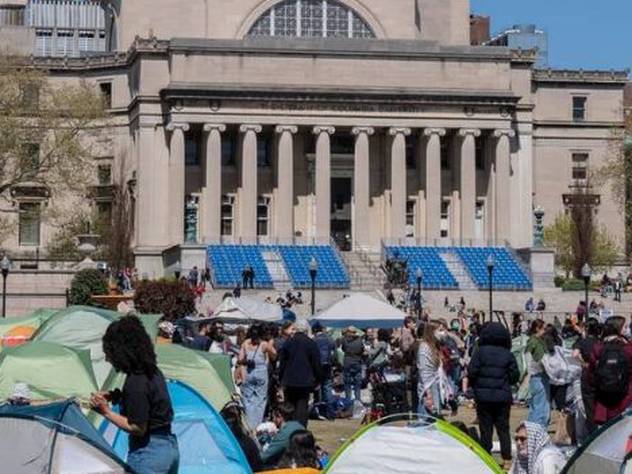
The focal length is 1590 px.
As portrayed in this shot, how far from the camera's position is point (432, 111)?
7850 cm

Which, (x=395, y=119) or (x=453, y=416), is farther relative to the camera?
(x=395, y=119)

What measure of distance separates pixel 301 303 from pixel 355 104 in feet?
60.9

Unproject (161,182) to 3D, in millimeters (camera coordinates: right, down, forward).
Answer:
(-7619, -2665, 78299)

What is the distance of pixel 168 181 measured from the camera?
77790mm

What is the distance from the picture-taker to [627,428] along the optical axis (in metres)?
12.5

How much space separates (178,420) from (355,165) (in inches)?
2484

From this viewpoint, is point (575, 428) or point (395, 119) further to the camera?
point (395, 119)

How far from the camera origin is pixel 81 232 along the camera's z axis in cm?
7895

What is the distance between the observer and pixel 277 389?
26.9 meters

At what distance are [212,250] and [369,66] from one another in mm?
13561

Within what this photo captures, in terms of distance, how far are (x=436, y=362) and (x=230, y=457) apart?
8836mm

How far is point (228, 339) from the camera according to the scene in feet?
113

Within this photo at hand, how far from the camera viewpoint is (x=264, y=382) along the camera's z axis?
24.2m

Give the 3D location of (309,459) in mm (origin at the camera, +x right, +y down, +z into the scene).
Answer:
(-59, 2207, 15807)

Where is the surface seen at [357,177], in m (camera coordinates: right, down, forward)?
(2.01, -2.90, 77.42)

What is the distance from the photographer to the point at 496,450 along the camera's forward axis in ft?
67.8

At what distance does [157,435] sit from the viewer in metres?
11.9

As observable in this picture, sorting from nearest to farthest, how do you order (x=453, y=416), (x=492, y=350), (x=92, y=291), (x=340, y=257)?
(x=492, y=350), (x=453, y=416), (x=92, y=291), (x=340, y=257)

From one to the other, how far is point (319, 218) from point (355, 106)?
228 inches

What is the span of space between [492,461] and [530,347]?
15908mm

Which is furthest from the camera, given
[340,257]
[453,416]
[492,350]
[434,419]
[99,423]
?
[340,257]

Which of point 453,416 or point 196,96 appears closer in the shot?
point 453,416
